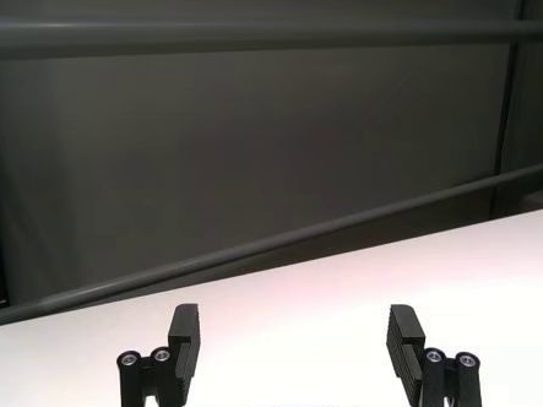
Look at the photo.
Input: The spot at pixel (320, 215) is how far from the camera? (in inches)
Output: 44.6 in
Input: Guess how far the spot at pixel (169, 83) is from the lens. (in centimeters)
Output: 83.6 cm
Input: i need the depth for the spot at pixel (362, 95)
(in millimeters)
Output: 1090 mm
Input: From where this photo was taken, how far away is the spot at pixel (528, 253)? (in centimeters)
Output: 53.2 cm
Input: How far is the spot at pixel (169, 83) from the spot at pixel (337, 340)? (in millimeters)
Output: 597 mm
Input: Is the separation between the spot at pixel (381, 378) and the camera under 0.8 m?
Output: yes
